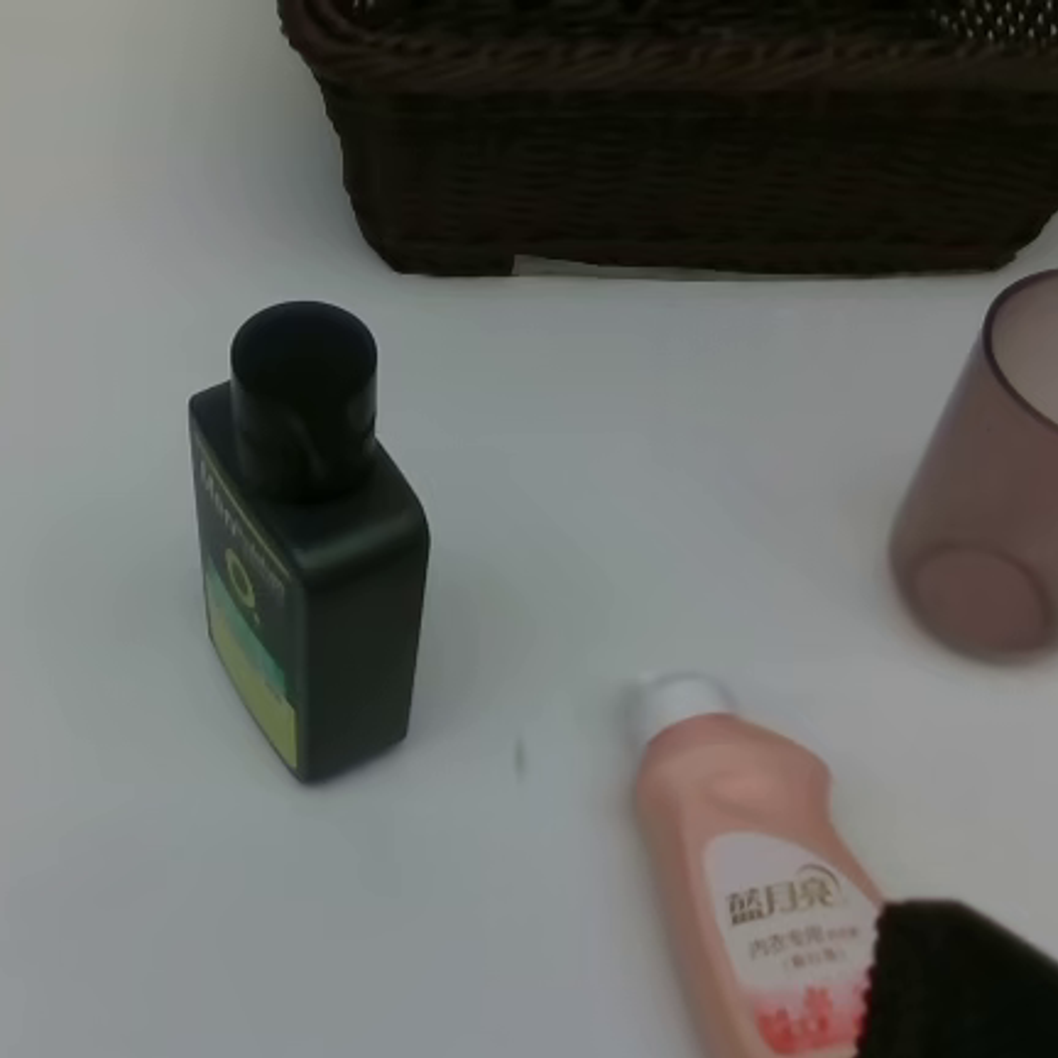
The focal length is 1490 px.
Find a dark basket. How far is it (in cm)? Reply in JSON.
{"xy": [760, 135], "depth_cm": 48.4}
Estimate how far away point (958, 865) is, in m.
0.413
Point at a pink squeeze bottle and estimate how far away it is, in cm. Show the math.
Position in the image: (772, 904)
Endpoints: (667, 911), (857, 860)
Apparent size = √((857 − 667)² + (911 − 860)²) = 197 px
Real size ≈ 4.9 cm
Depth = focal length × real size / apparent size = 1490 × 4.9 / 197 = 37.1 cm
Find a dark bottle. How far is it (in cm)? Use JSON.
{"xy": [314, 540], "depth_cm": 34.1}
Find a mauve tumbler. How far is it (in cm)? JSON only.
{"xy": [1000, 527], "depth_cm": 40.3}
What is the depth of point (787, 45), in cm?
45.1
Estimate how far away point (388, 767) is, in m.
0.428
